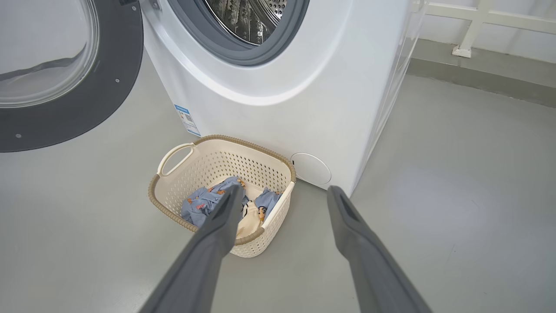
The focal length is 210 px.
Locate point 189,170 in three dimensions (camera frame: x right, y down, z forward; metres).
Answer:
(-0.207, 0.035, 0.518)

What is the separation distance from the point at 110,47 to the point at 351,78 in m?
0.448

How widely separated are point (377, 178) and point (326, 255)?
24.8 centimetres

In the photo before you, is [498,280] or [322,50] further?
[498,280]

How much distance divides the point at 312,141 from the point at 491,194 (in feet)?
1.530

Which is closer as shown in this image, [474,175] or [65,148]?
[474,175]

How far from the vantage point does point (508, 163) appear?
55.1 cm

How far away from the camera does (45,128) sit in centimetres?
37.9

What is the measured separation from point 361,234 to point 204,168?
521 mm

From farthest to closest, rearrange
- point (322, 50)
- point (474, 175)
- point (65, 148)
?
point (65, 148) → point (474, 175) → point (322, 50)

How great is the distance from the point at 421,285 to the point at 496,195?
0.318m

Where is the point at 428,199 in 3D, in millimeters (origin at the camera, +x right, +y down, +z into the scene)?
(364, 103, 502)

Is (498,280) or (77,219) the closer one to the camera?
(498,280)

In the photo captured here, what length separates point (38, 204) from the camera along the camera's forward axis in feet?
1.976

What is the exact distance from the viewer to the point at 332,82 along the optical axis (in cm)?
32.1

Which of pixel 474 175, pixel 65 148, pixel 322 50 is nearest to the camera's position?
pixel 322 50

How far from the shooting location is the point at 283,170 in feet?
1.543

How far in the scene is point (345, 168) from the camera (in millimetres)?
432

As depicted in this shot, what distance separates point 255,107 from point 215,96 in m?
0.117

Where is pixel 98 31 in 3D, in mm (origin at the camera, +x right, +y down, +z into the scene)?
(-323, -228, 379)

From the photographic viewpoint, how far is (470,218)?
1.510 ft

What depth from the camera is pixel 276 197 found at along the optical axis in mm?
438

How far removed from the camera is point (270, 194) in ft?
1.486
